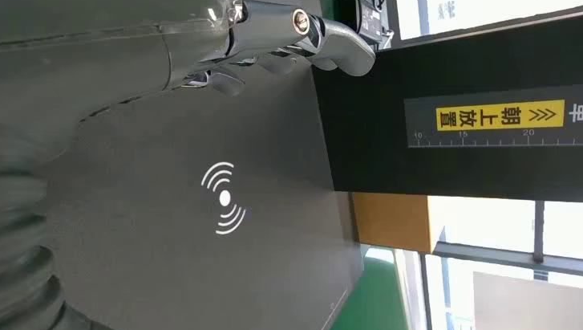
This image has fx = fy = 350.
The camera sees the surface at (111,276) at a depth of 6.1 inches.
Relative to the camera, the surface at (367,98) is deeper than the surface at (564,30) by 3.5 inches.
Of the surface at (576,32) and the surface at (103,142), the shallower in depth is the surface at (103,142).
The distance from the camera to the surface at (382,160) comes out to 13.9 inches.
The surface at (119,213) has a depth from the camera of 6.3 inches.
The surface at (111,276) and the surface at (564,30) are 12.9 inches apart.
